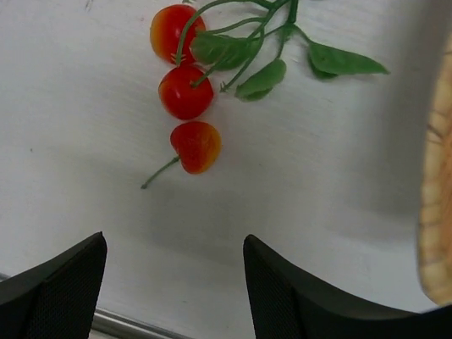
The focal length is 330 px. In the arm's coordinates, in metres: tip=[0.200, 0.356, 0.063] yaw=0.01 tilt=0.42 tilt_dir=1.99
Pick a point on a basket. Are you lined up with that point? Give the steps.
Basket: pixel (438, 215)
Where the gripper would land: (192, 194)
Gap right in the picture ≈ 0.098 m
Gap up in the picture ≈ 0.027 m (measured parallel to the ground, though from here the point appears below the landing spot)
Picture right, in the arm's axes = (cos(yaw), sin(yaw)) = (cos(0.01), sin(0.01)) = (1.000, 0.010)
Picture up, in the arm's axes = (-sin(yaw), cos(yaw)) = (-0.010, 1.000)
Move = gap right × picture right + gap up × picture up = 0.098 × (1.000, 0.010) + 0.027 × (-0.010, 1.000) = (0.098, 0.028) m
New position = tip + move = (0.200, 0.356) + (0.098, 0.028) = (0.298, 0.384) m
Distance to move = √(0.098² + 0.028²) = 0.102 m
Lined up (within 0.02 m)? 0.102 ≥ 0.02, so no
